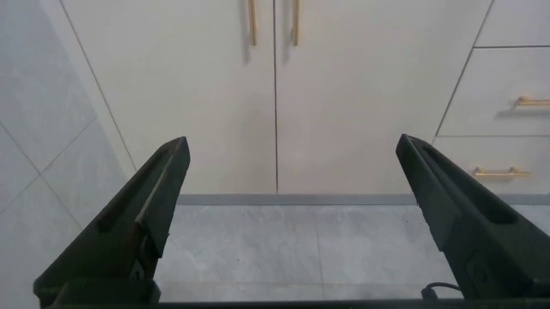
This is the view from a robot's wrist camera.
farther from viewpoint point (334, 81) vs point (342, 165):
point (342, 165)
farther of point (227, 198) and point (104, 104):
point (227, 198)
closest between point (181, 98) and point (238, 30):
point (238, 30)
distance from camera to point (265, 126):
0.71m
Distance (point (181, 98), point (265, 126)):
0.21m
